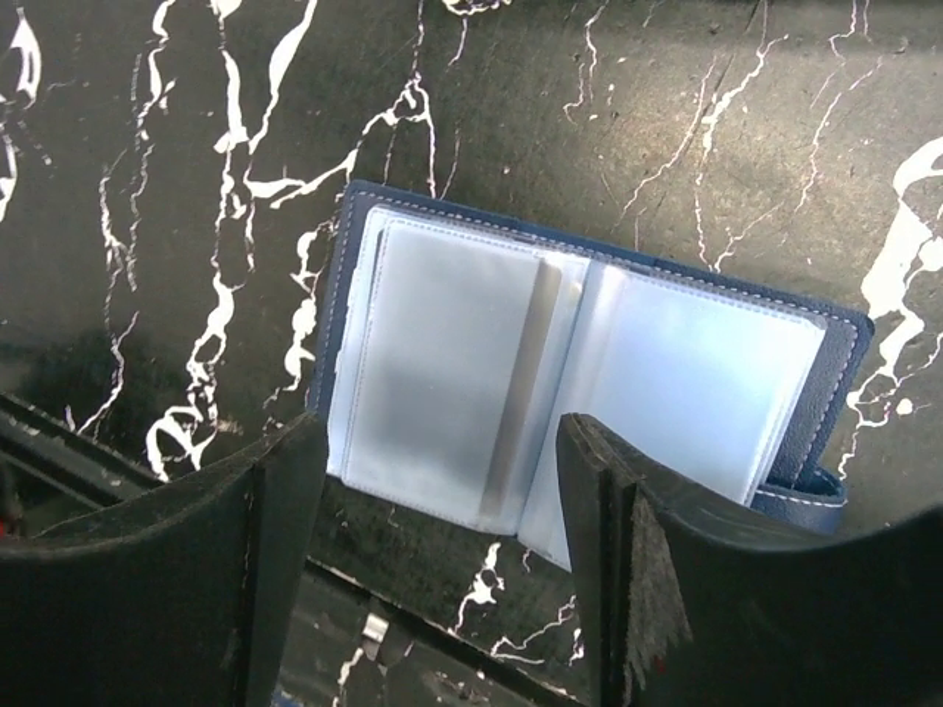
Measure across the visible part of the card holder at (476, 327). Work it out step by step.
Physical size ≈ 15.8 cm
Edge pixels: (319, 334), (820, 468)
Size in pixels = √((820 − 319)² + (468 − 334)²) = 519 px
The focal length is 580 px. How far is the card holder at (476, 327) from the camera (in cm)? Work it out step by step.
Depth = focal length × physical size / size in pixels = 580 × 15.8 / 519 = 17.7 cm
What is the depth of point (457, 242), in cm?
17.7
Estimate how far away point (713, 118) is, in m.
0.162
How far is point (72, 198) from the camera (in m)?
0.218
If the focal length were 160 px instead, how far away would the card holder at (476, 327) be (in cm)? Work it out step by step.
Depth = focal length × physical size / size in pixels = 160 × 15.8 / 519 = 4.9 cm
